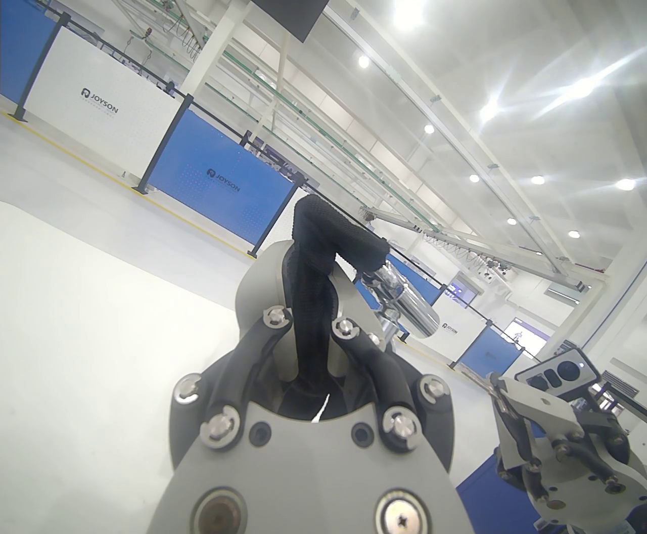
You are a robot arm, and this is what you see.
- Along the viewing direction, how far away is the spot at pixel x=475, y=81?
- ~301 cm
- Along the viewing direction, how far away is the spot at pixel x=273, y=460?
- ~5 cm
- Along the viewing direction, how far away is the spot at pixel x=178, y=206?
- ~293 cm
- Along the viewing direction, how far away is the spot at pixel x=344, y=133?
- ~558 cm
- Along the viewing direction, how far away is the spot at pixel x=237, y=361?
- ~8 cm
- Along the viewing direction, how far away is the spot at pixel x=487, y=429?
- ~244 cm
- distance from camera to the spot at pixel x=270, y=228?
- ~309 cm
